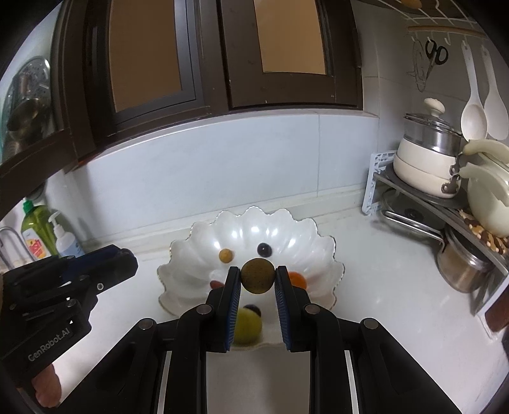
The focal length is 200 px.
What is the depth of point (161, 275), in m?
0.271
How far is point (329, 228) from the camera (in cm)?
43.3
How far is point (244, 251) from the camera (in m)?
0.384
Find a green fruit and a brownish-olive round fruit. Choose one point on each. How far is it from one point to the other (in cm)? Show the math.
Green fruit: pixel (247, 323), depth ≈ 21.1 cm
Brownish-olive round fruit: pixel (257, 276), depth ≈ 11.2 cm
Gap across the image ≈ 9.1 cm
Depth gap = 21.1 - 11.2 = 9.9 cm
Total distance = sqrt(gap across the image^2 + depth gap^2) = sqrt(9.1^2 + 9.9^2) = 13.4 cm
